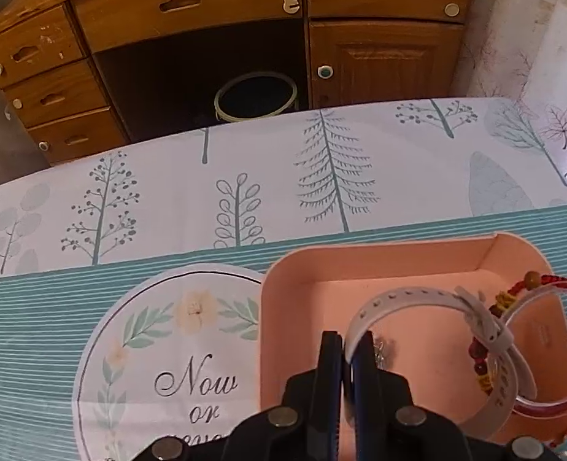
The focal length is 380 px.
Q: Of the spot at x=229, y=388 and the spot at x=121, y=80, which sits deeper in the scene?
A: spot at x=121, y=80
Q: From this vantage point, how far off is the spot at x=307, y=307 (mm)?
A: 244
Q: At what distance from the camera does the spot at x=73, y=210 appear (mm)?
A: 326
Q: Range to the spot at x=493, y=221 (mm)?
A: 264
Q: how far is it the spot at x=193, y=118 to the spot at x=121, y=80
Report lengths in mm.
A: 328
Q: With the spot at x=81, y=445 as zero, what's the depth of the spot at x=193, y=118 (mm)?
A: 931
Q: what is distance between the spot at x=307, y=307 and the spot at x=81, y=445
Report lengths in mm.
A: 198
